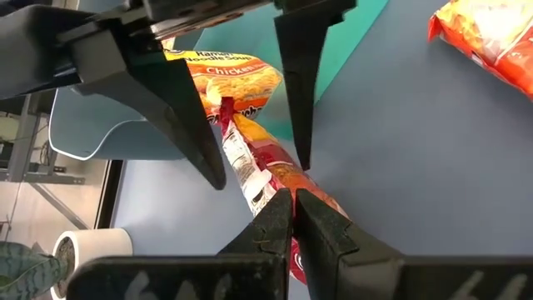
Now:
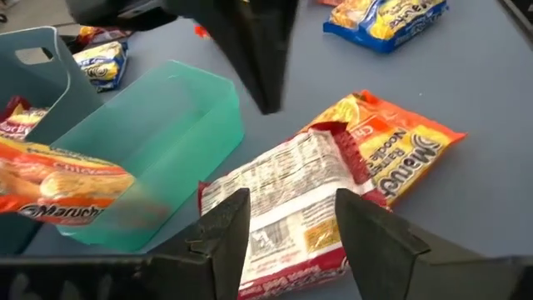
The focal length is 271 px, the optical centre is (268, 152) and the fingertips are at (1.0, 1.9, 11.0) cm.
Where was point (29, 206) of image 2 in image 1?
[208, 117]
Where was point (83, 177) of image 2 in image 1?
[234, 79]
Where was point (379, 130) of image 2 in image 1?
out of view
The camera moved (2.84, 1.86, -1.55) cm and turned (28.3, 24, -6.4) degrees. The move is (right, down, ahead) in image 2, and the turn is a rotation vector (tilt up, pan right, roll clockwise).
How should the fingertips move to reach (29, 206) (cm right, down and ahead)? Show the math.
Same point in image 1: (208, 117)
Lens distortion: small
Without the rotation = (208, 117) rotated by (-28.3, -24, 6.4) degrees = (54, 249)
Shift in y = 249 - 206 = 43 px
Pixels from centre = 249 - 152 = 97 px
Depth = (focal length * move down - pixels from centre * move ahead) / shift = (271 * 1.86 - 97 * (-1.55)) / 43 = (504.06 - (-150.35)) / 43 = 654.41 / 43 = 15.2 cm
Right of the camera: about -13.6 cm
Down from the camera: about 3.1 cm
Offset = (right, down, depth) - fingertips = (-13.6, 3.1, 15.2) - (1.0, 1.9, 11.0) = (-14.6, 1.2, 4.2) cm
Is that point where the fingertips would close? no
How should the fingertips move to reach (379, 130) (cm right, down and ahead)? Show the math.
Same point in image 1: out of view, so can't triangulate
Depth: about 23.3 cm
Right of the camera = (x - centre x) * depth / focal length = (379 - 268) * 23.3 / 271 = 9.5 cm
Down from the camera = (y - centre y) * depth / focal length = (130 - 152) * 23.3 / 271 = -1.9 cm
Offset = (right, down, depth) - fingertips = (9.5, -1.9, 23.3) - (1.0, 1.9, 11.0) = (8.5, -3.8, 12.3) cm
Is that point where the fingertips would close? no
